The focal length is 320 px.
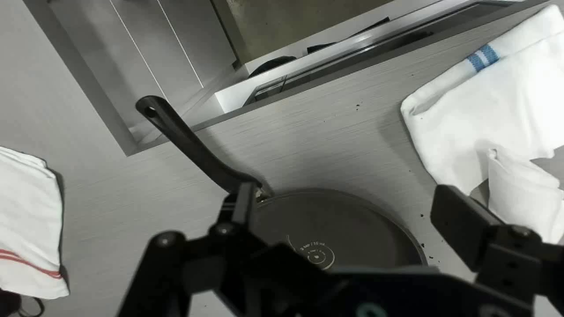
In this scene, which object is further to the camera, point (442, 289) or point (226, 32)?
point (226, 32)

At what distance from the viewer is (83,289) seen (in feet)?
2.259

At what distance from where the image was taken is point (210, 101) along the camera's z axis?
85.1 cm

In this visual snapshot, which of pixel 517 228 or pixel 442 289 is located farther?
pixel 517 228

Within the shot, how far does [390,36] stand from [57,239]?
33.07 inches

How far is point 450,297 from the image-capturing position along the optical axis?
0.087 meters

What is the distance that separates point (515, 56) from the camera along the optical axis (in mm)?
346

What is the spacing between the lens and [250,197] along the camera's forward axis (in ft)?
0.456

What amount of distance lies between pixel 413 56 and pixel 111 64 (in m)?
0.552

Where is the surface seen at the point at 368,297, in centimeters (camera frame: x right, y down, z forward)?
(2.0, 3.2, 7.6)

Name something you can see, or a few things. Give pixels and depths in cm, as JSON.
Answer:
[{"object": "handle", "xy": [189, 142], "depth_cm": 38.7}, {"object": "blue-striped cloth", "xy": [497, 110], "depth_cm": 37.1}]

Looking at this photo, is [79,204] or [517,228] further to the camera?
[79,204]

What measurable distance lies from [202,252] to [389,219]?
37.5cm

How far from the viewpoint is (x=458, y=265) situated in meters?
0.512

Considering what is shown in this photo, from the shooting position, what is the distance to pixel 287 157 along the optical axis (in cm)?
46.5

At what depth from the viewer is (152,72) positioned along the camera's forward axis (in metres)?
0.767

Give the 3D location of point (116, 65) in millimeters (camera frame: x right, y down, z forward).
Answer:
(-332, -188, 645)

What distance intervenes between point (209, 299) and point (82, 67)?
481 millimetres
